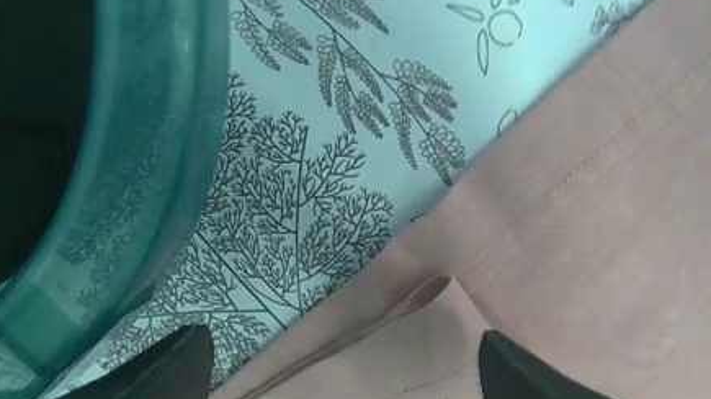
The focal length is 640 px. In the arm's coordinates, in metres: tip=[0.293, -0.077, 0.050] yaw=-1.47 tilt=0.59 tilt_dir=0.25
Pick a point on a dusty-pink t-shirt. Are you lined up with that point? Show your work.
Dusty-pink t-shirt: pixel (685, 244)
Where the gripper would land: (353, 294)
Offset right in the image ~ 0.087 m
Offset up in the image ~ 0.018 m
Image right, in the arm's axes = (cos(yaw), sin(yaw)) = (cos(-1.47), sin(-1.47)) = (0.101, -0.995)
Image up, in the arm's axes = (-sin(yaw), cos(yaw)) = (0.995, 0.101)
Move = offset right * image right + offset up * image up = 0.087 * (0.101, -0.995) + 0.018 * (0.995, 0.101) = (0.027, -0.085) m
New position = tip + move = (0.293, -0.077) + (0.027, -0.085) = (0.320, -0.162) m
Length of the move = sqrt(0.027**2 + (-0.085)**2) = 0.089 m
Lined up (within 0.02 m)? 0.089 >= 0.02, so no
